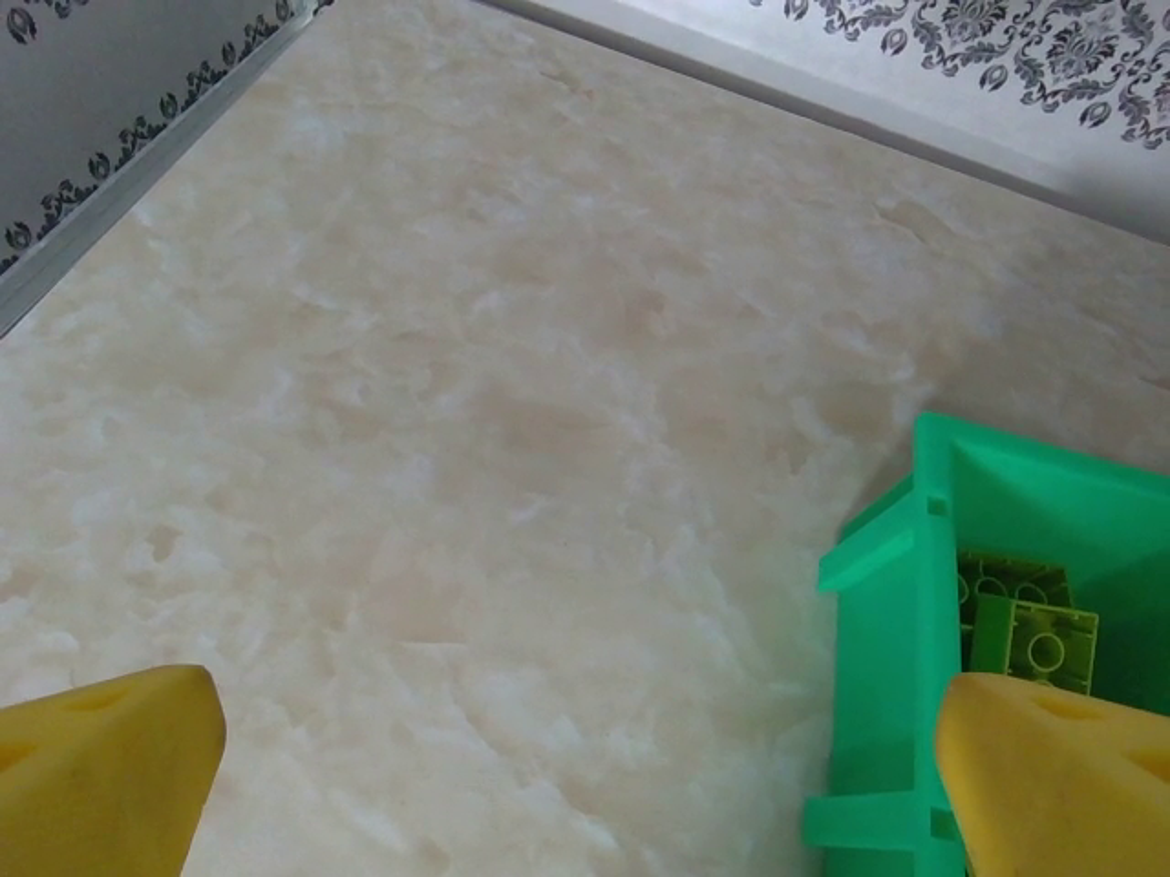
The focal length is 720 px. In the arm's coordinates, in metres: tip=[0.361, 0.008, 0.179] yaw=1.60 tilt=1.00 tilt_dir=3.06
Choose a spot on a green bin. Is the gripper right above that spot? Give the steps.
Green bin: at (989, 492)
Where the gripper would land: (487, 801)
Gap right in the image ≈ 0.163 m
Gap up in the image ≈ 0.094 m
Image right, in the arm's axes = (cos(yaw), sin(yaw)) = (cos(1.60), sin(1.60)) = (-0.029, 1.000)
Image up, in the arm's axes = (-sin(yaw), cos(yaw)) = (-1.000, -0.029)
Move = gap right × image right + gap up × image up = 0.163 × (-0.029, 1.000) + 0.094 × (-1.000, -0.029) = (-0.099, 0.160) m
Target = tip + move = (0.361, 0.008) + (-0.099, 0.160) = (0.262, 0.168) m
Length of the move = √((-0.099)² + 0.160²) = 0.188 m
Lined up (within 0.02 m)? 0.188 ≥ 0.02, so no
